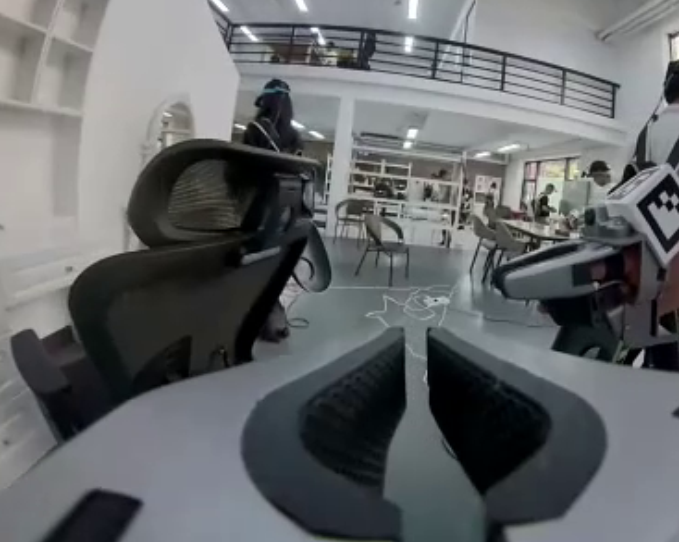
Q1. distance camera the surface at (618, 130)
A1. 299.7 cm

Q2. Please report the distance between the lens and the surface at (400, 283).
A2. 295.8 cm

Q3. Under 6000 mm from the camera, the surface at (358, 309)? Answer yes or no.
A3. Yes

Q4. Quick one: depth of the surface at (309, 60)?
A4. 426.8 cm

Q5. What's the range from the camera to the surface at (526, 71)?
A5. 330.9 cm

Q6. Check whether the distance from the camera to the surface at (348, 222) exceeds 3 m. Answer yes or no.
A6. Yes

